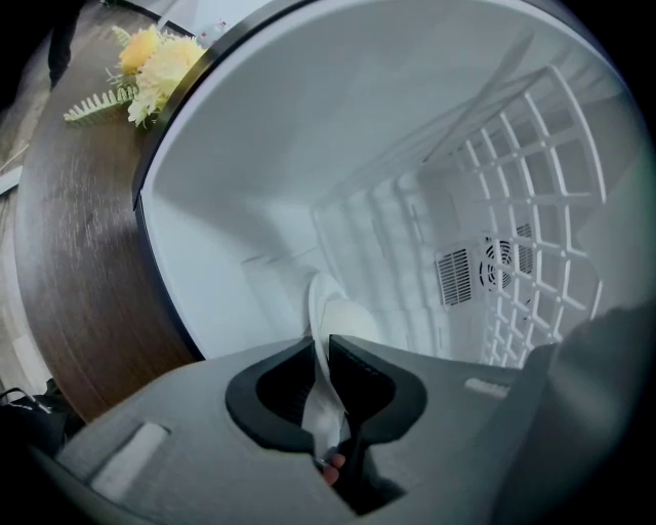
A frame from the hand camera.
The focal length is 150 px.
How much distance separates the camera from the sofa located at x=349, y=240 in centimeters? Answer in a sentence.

I don't see a sofa.

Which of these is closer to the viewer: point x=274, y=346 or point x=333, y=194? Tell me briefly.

Looks like point x=274, y=346.

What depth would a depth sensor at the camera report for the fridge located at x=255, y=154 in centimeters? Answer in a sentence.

The depth is 6.2 centimeters.

